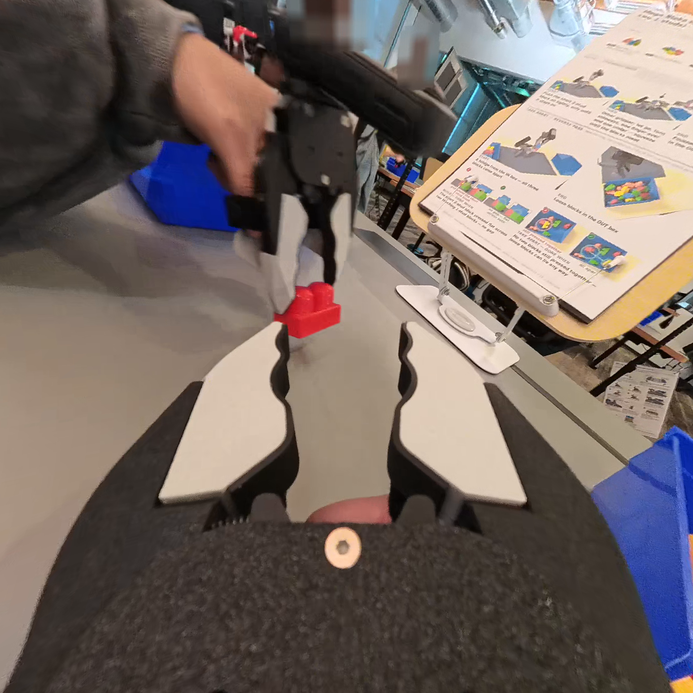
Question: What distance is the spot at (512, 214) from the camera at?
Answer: Somewhere near 0.398 m.

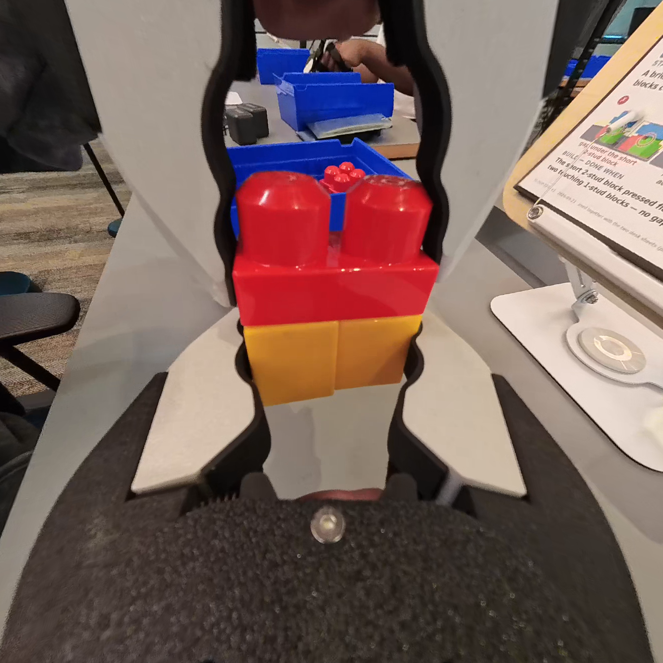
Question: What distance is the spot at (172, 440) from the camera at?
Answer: Somewhere near 0.067 m.

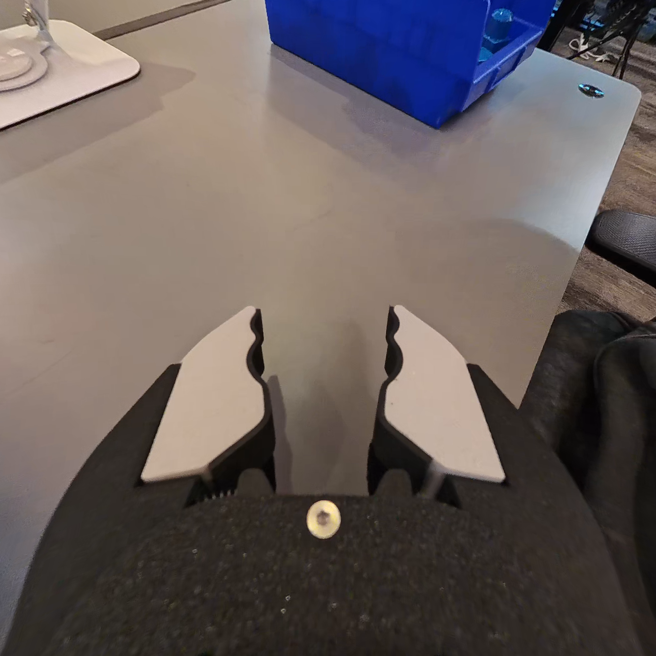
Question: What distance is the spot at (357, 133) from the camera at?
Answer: Somewhere near 0.299 m.

